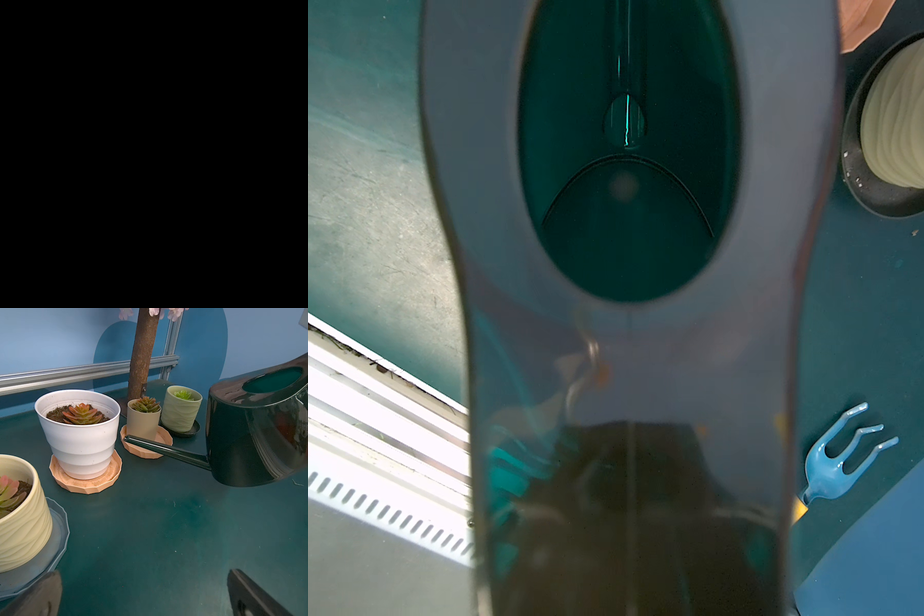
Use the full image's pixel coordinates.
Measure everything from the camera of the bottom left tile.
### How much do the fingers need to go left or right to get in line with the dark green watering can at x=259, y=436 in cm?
13.9 right

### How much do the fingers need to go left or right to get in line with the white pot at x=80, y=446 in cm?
9.8 left

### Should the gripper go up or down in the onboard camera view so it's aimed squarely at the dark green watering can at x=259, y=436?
up

